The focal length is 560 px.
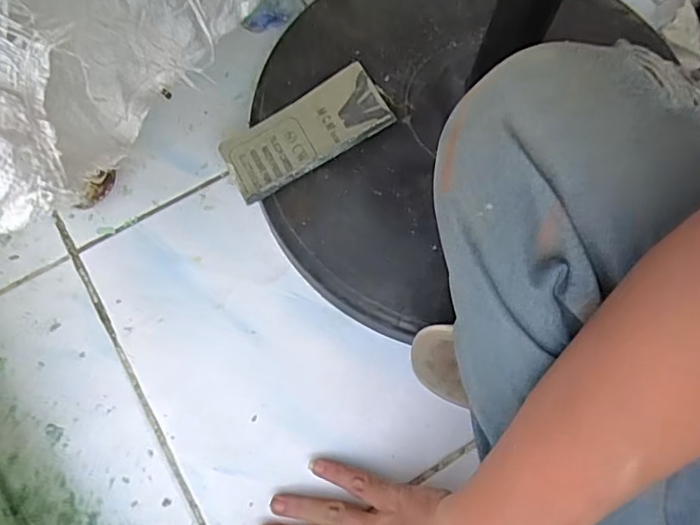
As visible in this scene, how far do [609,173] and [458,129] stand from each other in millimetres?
78

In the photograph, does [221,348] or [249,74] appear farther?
[249,74]

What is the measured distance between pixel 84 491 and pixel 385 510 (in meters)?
0.225

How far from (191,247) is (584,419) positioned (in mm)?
341

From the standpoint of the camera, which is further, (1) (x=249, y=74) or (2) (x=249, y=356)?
(1) (x=249, y=74)

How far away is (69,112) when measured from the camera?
0.386 meters

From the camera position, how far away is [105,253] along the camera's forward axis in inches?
18.82

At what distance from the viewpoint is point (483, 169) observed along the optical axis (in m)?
0.281

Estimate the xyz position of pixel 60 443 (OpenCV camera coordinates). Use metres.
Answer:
(-0.218, 0.136, 0.423)

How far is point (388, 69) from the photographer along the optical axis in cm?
47.3

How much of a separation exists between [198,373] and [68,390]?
10.2cm

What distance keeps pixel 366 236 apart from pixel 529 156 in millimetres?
184

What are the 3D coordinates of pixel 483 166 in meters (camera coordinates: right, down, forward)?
(0.067, -0.048, 0.280)

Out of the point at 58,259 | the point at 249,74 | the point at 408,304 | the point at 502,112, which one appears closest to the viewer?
the point at 502,112

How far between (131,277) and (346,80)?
0.798ft

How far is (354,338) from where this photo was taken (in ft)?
1.467

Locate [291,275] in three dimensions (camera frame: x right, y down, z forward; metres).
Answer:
(-0.048, 0.011, 0.465)

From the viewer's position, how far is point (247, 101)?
532 mm

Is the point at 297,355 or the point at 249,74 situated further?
the point at 249,74

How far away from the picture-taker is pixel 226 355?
17.50 inches

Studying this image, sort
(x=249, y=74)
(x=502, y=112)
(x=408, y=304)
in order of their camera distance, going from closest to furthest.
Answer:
(x=502, y=112), (x=408, y=304), (x=249, y=74)

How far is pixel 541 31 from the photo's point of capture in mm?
383

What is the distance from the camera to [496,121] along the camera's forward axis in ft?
0.892
